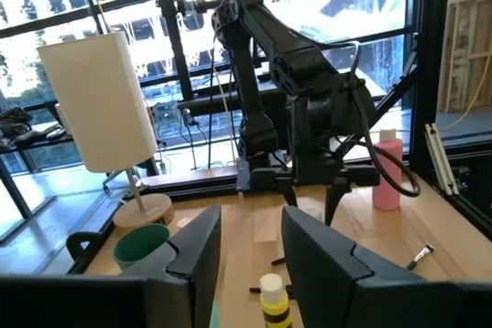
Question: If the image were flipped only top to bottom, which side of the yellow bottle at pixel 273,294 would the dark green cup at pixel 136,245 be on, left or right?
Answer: left

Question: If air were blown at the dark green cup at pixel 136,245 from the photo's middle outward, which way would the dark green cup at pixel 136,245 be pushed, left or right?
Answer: left

